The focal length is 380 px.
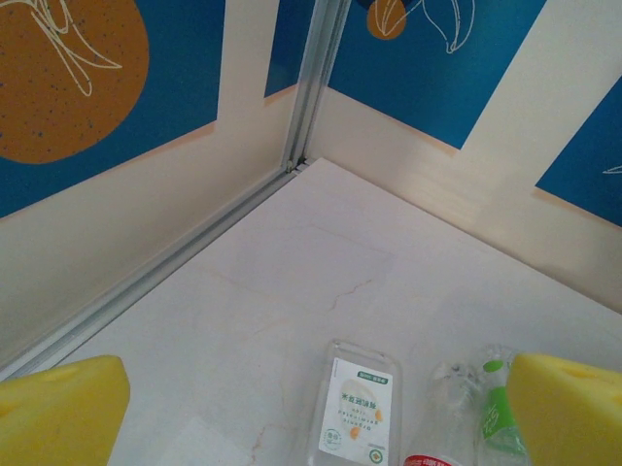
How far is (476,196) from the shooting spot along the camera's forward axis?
2.083ft

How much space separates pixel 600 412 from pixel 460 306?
1.648 feet

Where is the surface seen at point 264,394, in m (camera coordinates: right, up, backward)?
(-0.047, -0.163, -0.381)

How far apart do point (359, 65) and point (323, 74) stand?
0.063 metres

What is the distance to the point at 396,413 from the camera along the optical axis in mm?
347

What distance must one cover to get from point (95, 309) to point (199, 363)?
13.6 centimetres

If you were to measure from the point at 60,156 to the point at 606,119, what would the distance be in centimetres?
63.2

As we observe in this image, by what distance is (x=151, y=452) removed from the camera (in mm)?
322

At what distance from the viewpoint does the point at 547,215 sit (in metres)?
0.595

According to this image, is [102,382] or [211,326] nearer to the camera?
[102,382]

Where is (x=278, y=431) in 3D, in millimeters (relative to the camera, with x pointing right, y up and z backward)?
(-31, -189, -359)

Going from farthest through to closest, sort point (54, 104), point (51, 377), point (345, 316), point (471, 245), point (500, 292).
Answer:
1. point (471, 245)
2. point (500, 292)
3. point (345, 316)
4. point (54, 104)
5. point (51, 377)

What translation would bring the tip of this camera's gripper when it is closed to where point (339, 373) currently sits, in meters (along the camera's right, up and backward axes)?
(0.025, -0.098, -0.267)

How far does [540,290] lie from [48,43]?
2.244 ft

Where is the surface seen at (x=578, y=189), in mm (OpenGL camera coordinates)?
(392, 63, -555)

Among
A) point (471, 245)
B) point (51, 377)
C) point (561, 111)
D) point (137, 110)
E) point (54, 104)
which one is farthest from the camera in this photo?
point (471, 245)

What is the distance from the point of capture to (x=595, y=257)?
0.592 m

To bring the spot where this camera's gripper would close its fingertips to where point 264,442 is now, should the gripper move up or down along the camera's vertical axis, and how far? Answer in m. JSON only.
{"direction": "down", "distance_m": 0.159}

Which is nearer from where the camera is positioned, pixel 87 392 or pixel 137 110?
pixel 87 392

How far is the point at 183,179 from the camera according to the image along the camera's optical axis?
49.3 cm

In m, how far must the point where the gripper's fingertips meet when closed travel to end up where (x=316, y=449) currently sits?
0.257

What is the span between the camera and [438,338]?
1.596 feet

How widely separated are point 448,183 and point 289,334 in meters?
0.386

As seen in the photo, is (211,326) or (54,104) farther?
(211,326)

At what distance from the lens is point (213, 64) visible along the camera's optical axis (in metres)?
0.429

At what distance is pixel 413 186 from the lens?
681 millimetres

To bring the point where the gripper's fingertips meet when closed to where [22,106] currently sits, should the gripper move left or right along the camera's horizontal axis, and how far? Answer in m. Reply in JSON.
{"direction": "left", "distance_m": 0.209}
